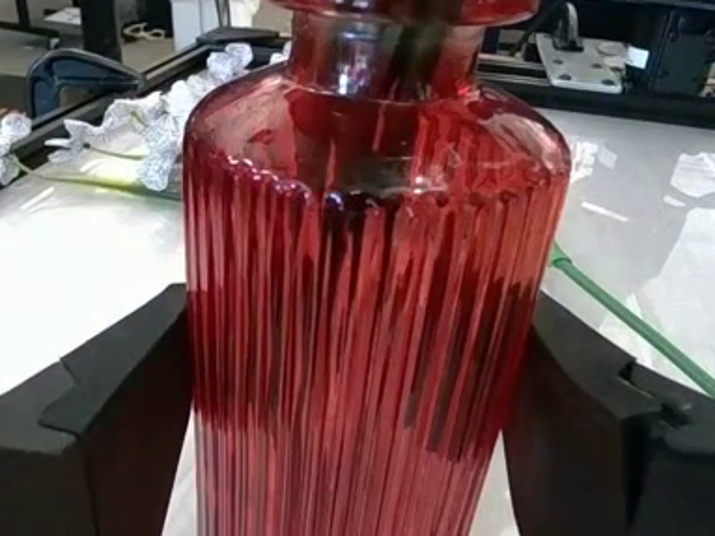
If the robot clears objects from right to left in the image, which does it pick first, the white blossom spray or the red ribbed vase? The red ribbed vase.
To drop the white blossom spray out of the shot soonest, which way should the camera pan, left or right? Right.
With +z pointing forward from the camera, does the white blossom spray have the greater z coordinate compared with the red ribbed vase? Yes.
